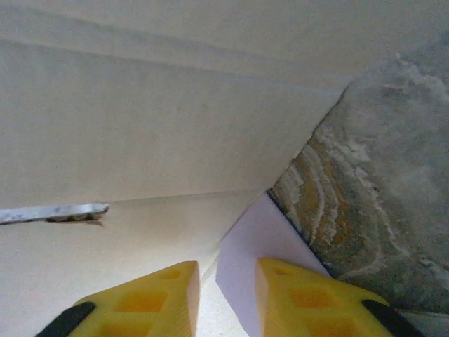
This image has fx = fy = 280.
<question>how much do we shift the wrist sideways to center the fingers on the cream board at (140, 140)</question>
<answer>Left: 1.9 centimetres</answer>
